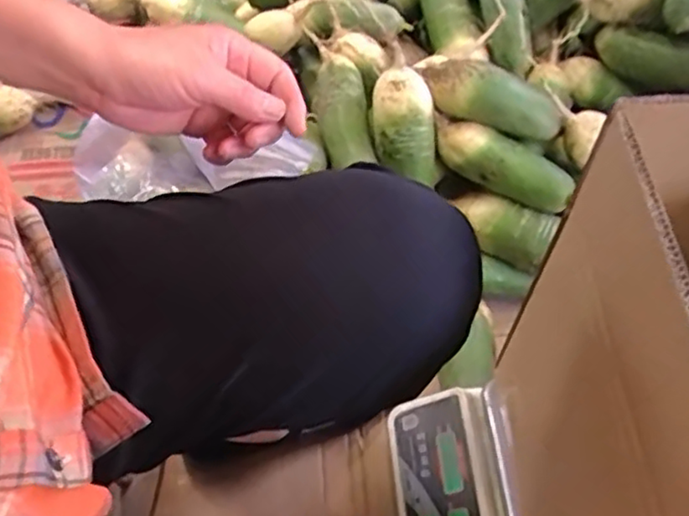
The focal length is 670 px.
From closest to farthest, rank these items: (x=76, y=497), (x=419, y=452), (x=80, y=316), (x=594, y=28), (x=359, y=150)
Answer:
1. (x=76, y=497)
2. (x=80, y=316)
3. (x=419, y=452)
4. (x=359, y=150)
5. (x=594, y=28)

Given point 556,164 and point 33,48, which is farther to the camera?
point 556,164

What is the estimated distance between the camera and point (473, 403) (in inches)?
26.13

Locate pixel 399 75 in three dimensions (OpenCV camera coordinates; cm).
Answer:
(6.0, -20.0, 72.9)

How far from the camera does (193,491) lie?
2.265 feet

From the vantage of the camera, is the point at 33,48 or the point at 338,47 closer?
the point at 33,48

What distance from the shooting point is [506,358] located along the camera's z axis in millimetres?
618

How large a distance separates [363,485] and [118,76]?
0.489 metres

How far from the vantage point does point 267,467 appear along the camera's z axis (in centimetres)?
71.7

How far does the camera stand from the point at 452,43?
2.826 ft

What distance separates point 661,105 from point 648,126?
0.028m

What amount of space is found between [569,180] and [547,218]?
0.169 feet

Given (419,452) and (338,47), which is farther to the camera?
(338,47)

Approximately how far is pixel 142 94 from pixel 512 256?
1.637 feet

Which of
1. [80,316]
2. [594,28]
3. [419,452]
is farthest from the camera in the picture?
[594,28]

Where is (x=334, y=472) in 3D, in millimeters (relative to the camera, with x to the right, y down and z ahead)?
(-11, 228, 709)

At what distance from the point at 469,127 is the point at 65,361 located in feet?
1.699

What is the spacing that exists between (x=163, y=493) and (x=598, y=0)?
78.9cm

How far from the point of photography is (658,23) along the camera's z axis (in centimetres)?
87.7

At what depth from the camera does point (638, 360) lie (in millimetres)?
416

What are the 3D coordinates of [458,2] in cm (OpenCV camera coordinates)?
(14.9, -33.5, 87.2)

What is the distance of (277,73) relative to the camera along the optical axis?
0.418 m

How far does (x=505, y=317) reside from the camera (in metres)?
0.789
